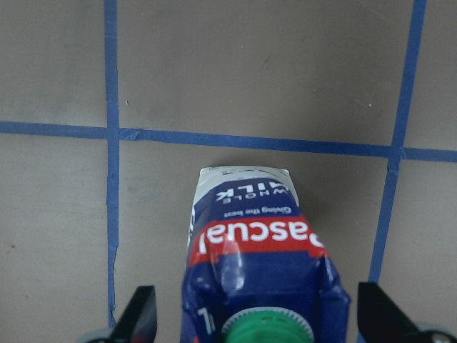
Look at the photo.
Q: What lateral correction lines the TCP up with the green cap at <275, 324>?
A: 0.2 cm to the right
